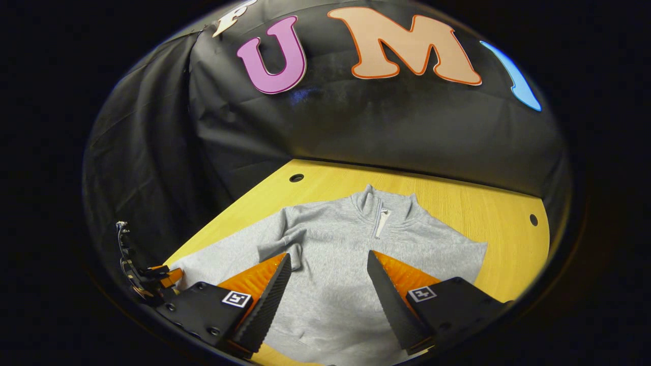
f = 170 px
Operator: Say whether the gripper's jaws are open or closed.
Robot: Open
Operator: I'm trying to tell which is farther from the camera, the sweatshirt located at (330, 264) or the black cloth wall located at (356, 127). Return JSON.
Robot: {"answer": "black cloth wall"}
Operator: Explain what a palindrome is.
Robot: A palindrome is a word or phrase that reads the same forwards and backwards, such as "level".
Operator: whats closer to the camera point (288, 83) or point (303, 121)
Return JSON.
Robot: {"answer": "point (288, 83)"}
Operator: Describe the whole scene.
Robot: A grey garment with a collar is spread out on a light wooden table, with a pair of black and orange gripper jaws in front of it. Behind the table hangs a black cloth backdrop with large colourful letters on it. Another black and orange device is at the left edge of the view.
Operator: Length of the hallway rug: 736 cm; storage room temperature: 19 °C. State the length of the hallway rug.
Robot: 736 cm
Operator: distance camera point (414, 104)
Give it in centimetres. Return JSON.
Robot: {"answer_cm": 33.1}
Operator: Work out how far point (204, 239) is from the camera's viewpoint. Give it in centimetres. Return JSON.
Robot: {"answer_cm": 36.0}
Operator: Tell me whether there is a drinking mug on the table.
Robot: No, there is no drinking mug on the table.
